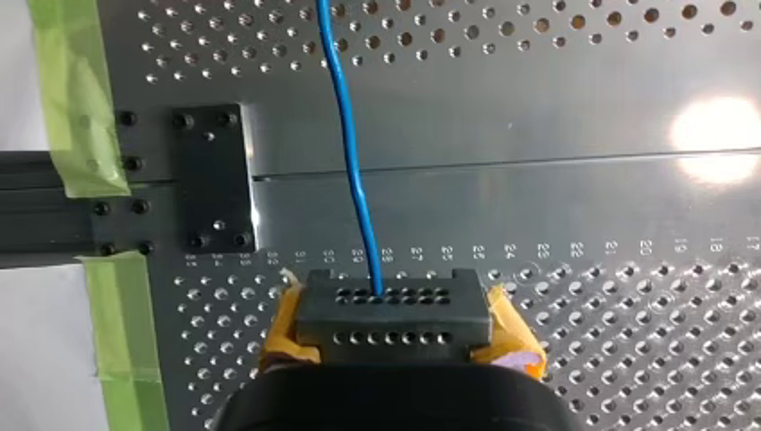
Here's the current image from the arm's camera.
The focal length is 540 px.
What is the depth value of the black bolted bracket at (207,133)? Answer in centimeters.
35.7 cm

